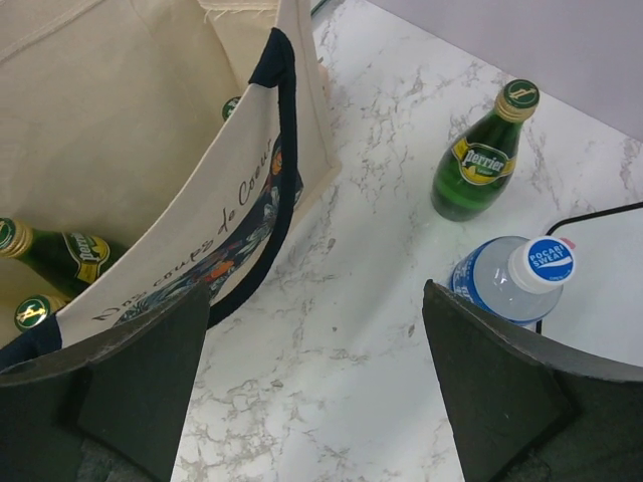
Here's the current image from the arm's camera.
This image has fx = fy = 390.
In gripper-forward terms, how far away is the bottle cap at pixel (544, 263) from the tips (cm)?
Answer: roughly 5.0 cm
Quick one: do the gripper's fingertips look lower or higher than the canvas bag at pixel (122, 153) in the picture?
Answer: lower
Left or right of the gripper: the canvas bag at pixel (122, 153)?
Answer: left
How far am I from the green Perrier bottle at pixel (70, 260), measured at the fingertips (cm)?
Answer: roughly 27.2 cm
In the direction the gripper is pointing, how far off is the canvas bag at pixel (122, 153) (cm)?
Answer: roughly 22.6 cm
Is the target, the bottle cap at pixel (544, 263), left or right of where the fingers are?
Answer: right
